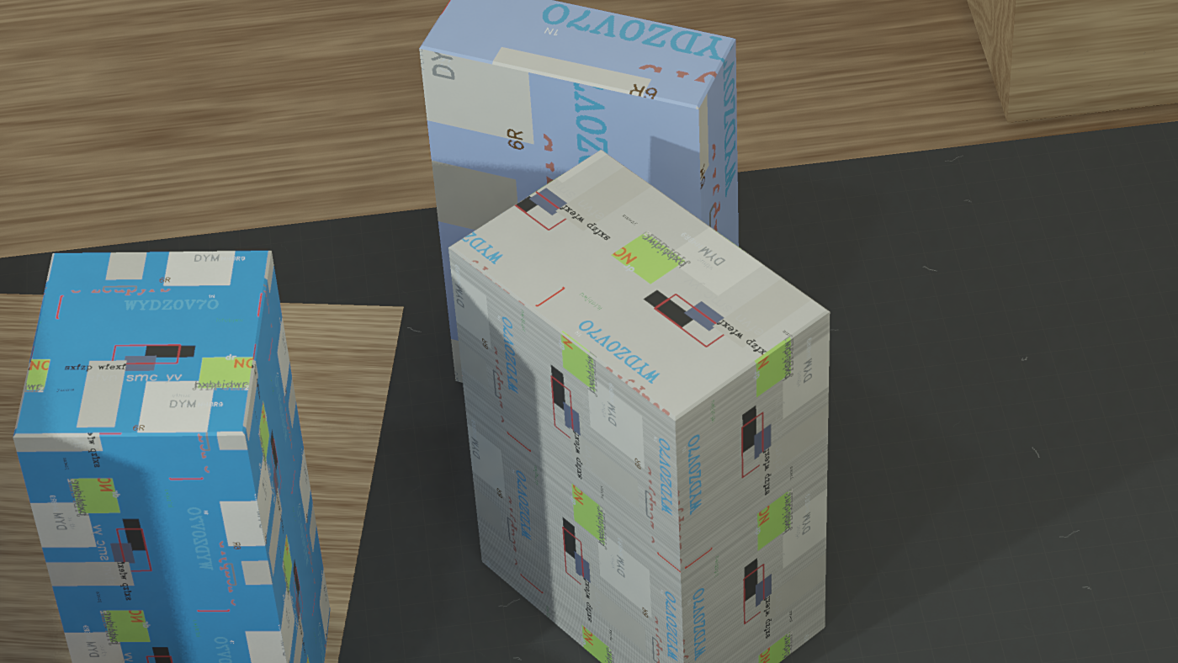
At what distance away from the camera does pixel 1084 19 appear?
216.0 cm

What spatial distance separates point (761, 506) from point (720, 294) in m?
0.075

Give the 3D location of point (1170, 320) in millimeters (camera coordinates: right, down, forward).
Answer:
(220, -4, 1164)

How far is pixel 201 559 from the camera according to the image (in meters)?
0.943

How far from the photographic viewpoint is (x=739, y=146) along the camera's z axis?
222.1cm

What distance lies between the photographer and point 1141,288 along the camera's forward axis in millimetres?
1177

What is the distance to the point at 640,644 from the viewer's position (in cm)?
102.8

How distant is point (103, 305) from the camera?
0.942 m

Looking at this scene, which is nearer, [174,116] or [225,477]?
[225,477]

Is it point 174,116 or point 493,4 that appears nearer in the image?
point 493,4

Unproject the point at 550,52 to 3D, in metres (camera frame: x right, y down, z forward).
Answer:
(-0.013, -0.094, 1.035)

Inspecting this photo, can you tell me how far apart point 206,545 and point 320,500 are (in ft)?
0.595

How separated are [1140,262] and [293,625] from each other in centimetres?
38.3

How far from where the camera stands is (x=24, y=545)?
3.642ft

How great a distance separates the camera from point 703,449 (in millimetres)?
947

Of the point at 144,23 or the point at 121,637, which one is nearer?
the point at 121,637

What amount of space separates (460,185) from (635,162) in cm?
7.3
